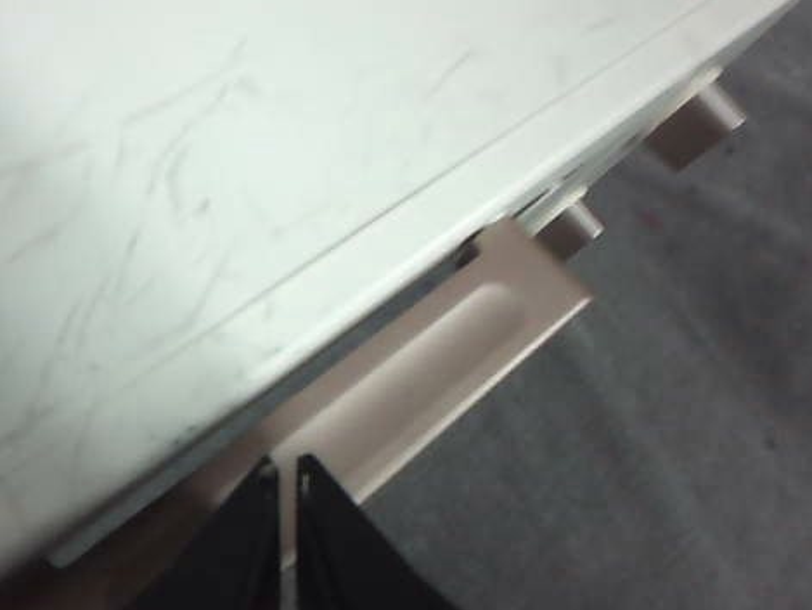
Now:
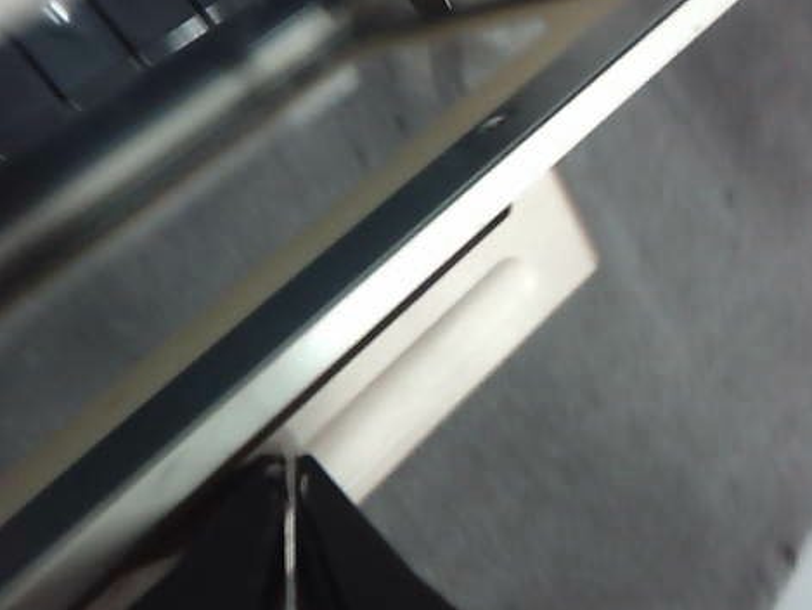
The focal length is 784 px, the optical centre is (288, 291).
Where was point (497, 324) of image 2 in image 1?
moved
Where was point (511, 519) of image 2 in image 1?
out of view
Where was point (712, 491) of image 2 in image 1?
out of view
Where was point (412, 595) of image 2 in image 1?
on the gripper
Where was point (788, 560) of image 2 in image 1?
out of view
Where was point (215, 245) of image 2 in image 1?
hidden
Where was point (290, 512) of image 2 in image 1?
on the gripper
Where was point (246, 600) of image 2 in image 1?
on the gripper
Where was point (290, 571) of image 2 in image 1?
on the gripper
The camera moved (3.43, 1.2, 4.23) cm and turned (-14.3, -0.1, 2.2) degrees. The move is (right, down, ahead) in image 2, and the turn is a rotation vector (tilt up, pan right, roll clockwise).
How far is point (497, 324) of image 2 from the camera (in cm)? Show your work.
Match in image 1: it moved, so can't triangulate
Depth by eye ~ 13.8 cm
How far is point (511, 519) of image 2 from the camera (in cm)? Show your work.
Match in image 1: out of view, so can't triangulate
Depth by eye ~ 31.1 cm
